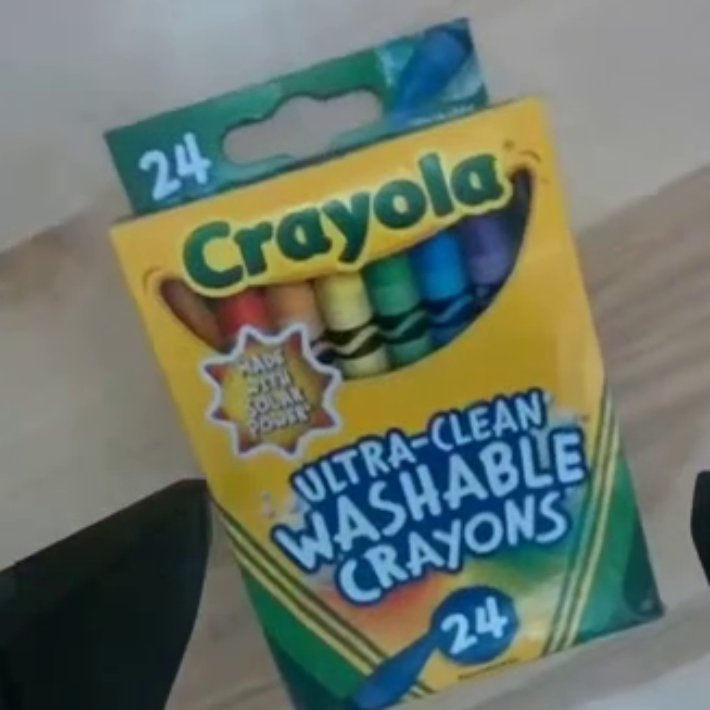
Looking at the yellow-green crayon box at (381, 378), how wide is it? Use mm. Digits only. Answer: 70
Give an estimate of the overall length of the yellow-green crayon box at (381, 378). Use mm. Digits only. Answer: 117
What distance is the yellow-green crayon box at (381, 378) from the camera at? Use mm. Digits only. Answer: 115
